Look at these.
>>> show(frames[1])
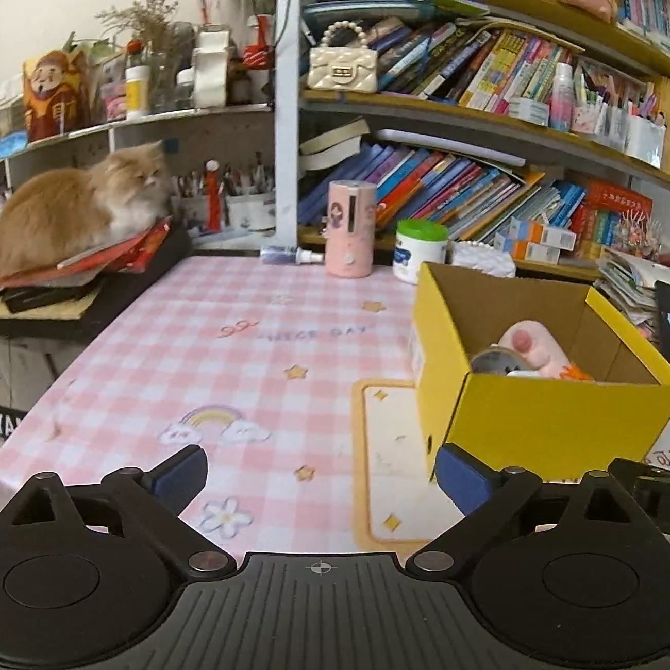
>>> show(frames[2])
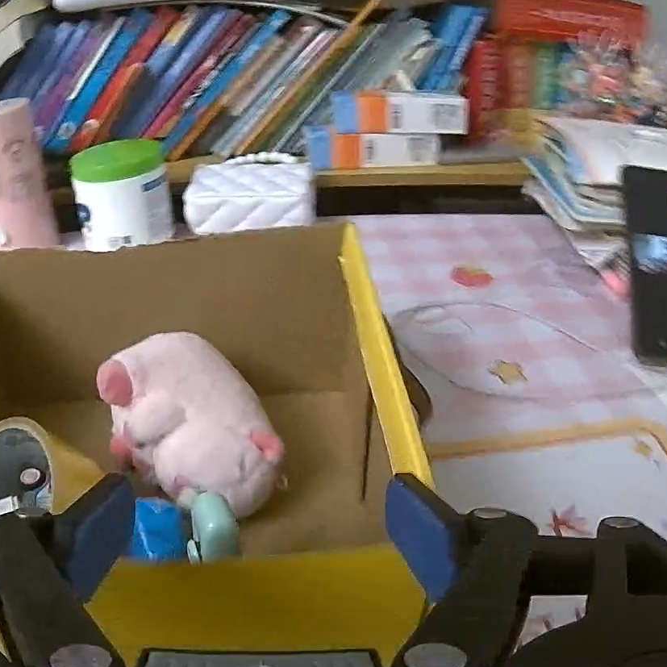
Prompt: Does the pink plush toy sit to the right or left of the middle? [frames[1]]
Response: Right

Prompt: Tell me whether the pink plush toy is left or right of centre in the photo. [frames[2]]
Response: Left

